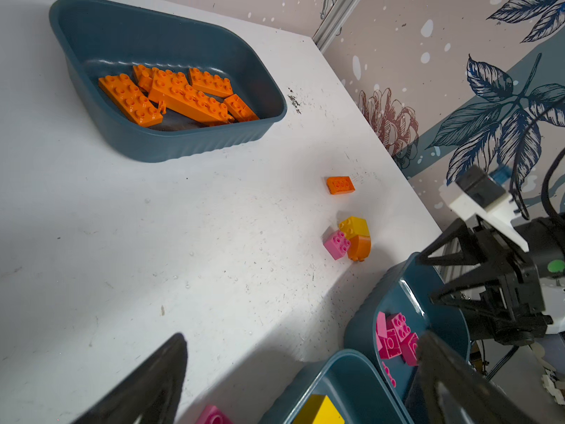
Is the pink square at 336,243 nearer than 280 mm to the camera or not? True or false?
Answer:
false
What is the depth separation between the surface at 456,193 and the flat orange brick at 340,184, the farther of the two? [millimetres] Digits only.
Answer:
222
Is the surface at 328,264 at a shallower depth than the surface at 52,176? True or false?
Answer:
false
